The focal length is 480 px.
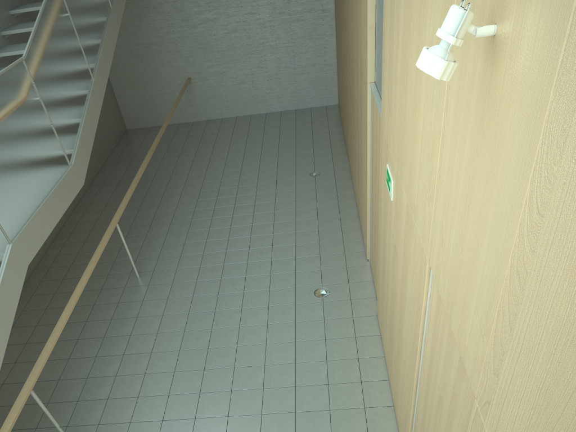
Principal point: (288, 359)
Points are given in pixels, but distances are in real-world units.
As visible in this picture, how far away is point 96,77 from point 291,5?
5.14 m

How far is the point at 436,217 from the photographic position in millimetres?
2266

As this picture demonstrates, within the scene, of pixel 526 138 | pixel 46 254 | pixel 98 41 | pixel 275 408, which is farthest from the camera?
pixel 46 254

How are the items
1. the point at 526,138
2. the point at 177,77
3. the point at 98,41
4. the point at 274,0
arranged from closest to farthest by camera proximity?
the point at 526,138
the point at 98,41
the point at 274,0
the point at 177,77

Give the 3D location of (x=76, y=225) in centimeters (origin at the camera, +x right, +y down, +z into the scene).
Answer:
(-340, -215, 769)

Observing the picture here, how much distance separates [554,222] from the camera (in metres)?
1.12

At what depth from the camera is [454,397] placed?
7.50 ft

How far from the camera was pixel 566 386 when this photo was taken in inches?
44.0

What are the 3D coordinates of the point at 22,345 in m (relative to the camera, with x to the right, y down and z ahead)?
(-3.16, -0.17, 5.69)

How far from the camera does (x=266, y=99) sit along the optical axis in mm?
10169

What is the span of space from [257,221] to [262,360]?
2935 millimetres

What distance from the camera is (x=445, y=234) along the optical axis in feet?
6.97

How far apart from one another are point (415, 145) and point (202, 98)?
9.07 meters

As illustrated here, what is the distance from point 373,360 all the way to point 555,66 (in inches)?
152

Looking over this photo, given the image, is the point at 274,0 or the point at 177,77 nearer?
the point at 274,0

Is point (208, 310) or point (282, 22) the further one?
point (282, 22)

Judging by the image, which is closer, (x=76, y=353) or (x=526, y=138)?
(x=526, y=138)

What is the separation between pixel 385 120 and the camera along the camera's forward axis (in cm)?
364

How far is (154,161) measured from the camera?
30.1 feet

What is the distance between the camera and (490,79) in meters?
1.46

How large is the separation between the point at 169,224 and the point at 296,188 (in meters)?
2.10

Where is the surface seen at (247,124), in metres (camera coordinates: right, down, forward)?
(-0.86, -4.93, 10.02)

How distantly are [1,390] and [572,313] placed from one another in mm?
5576
